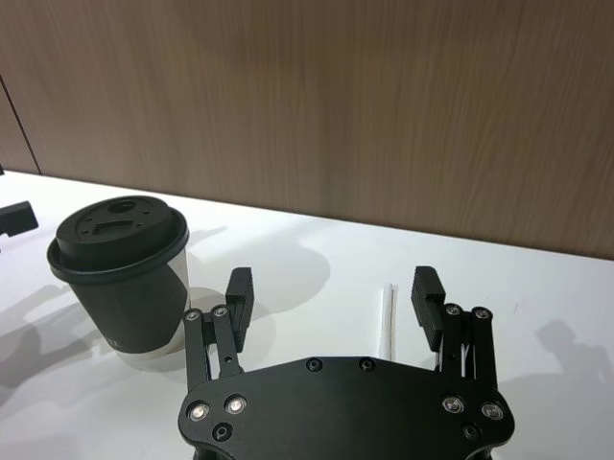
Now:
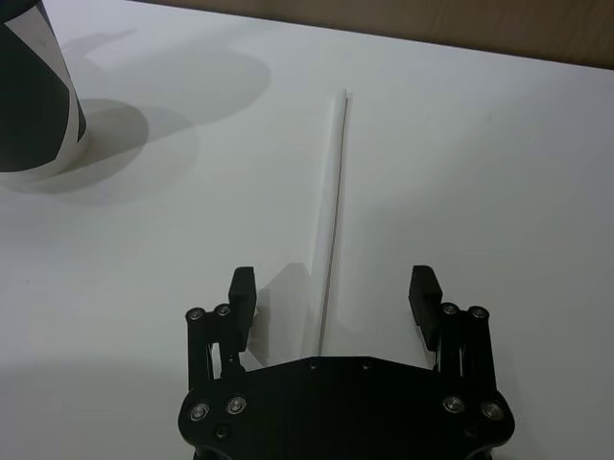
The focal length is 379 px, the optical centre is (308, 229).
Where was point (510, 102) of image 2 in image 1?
[535, 290]
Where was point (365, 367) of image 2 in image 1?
on the gripper
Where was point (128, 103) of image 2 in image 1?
[220, 291]
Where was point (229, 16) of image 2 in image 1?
[297, 216]
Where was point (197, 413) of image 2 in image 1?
on the gripper
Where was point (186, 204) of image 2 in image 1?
hidden
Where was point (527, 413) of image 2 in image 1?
out of view
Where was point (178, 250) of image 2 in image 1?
hidden
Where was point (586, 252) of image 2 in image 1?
out of view
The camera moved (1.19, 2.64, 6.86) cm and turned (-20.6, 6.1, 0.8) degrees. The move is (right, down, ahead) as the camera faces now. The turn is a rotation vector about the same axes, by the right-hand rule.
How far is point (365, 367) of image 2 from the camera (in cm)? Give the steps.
In image 1: it moves with the camera, so can't triangulate
Estimated depth ~ 11.7 cm
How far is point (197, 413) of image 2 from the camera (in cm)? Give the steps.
In image 1: it moves with the camera, so can't triangulate
Estimated depth ~ 10.4 cm
